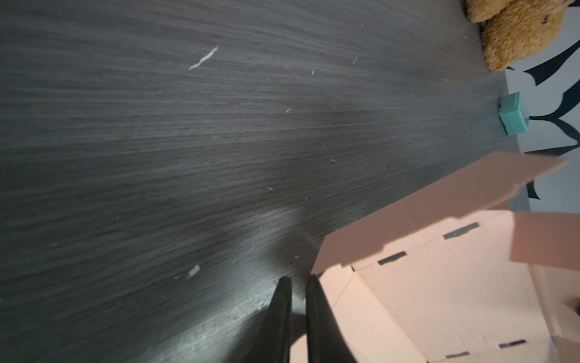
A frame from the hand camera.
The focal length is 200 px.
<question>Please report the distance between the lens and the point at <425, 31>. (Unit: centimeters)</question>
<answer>28.5 centimetres.</answer>
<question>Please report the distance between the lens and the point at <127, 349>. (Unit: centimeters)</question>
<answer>9.4 centimetres.</answer>
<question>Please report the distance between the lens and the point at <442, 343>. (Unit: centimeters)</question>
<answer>18.2 centimetres.</answer>
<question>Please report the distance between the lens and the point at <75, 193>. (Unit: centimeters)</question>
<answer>9.0 centimetres.</answer>
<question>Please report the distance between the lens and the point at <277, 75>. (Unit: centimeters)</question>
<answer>15.1 centimetres.</answer>
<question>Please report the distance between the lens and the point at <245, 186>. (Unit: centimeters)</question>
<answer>13.0 centimetres.</answer>
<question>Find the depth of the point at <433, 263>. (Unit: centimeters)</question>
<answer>14.0 centimetres.</answer>
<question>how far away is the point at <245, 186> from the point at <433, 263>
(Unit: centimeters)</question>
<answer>13.7 centimetres.</answer>
